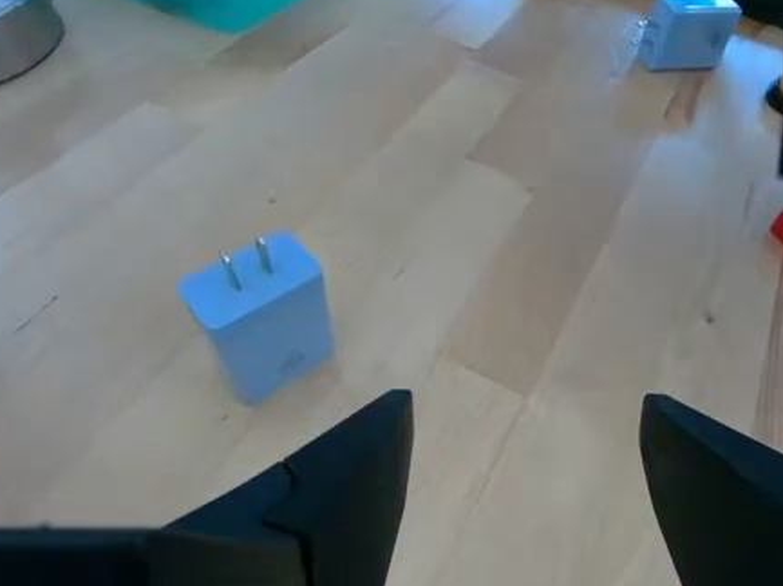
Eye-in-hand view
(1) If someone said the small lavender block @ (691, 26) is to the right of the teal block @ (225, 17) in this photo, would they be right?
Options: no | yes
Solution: yes
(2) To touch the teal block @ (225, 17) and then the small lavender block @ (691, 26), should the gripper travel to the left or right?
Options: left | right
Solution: right
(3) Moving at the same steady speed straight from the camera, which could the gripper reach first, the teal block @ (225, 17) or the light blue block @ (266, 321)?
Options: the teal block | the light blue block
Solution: the light blue block
